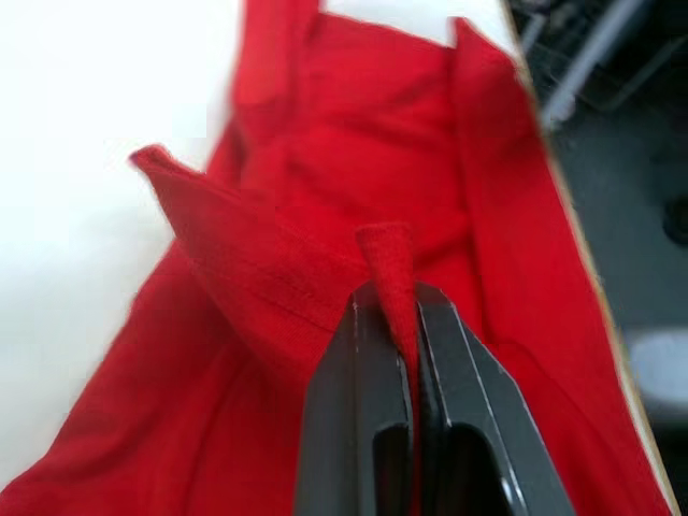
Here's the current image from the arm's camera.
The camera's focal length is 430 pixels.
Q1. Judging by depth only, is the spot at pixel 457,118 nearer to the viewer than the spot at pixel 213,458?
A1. No

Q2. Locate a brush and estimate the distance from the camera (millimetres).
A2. No brush visible

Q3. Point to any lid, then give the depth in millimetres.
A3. Lid not found

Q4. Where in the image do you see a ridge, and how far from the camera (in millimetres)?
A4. 389,269, 76mm

